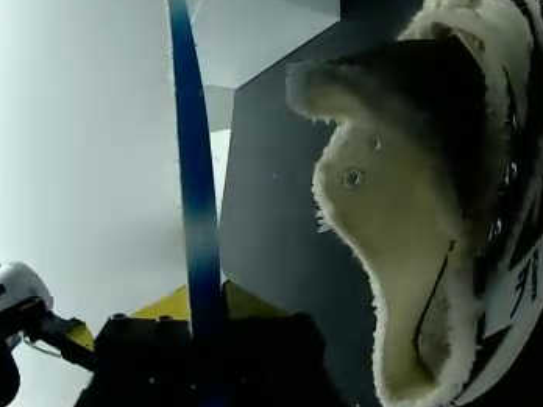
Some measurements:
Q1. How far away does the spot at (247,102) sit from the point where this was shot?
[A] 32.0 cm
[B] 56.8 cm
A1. B

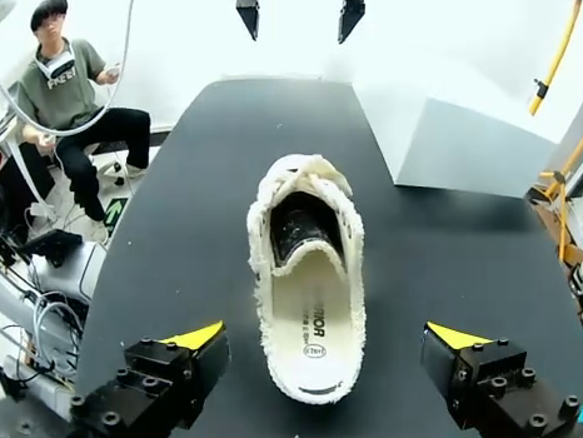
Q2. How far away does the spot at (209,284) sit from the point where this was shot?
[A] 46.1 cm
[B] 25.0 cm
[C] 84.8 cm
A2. B

